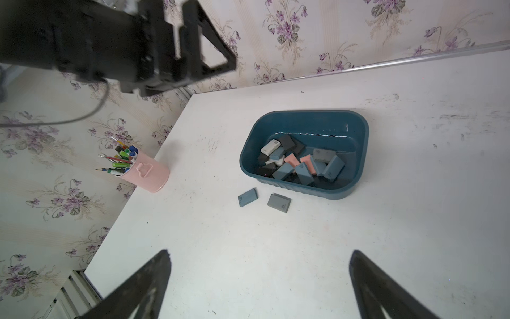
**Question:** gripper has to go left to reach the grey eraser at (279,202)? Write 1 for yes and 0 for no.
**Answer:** 0

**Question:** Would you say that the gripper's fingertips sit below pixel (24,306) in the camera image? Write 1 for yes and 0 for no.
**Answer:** 0

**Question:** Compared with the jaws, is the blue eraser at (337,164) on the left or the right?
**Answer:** right

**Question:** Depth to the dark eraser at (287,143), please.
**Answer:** 42 cm

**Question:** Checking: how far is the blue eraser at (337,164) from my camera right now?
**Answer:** 35 cm

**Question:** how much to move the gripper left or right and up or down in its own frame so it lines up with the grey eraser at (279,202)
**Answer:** 4 cm to the right, then 16 cm down

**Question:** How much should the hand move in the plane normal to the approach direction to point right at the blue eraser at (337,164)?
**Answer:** 16 cm to the right, then 8 cm down

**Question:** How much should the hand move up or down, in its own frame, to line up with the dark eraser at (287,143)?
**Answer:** 7 cm down

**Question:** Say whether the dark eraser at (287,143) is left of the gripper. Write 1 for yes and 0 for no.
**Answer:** 0

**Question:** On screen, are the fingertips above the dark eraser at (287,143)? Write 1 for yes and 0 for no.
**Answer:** 0

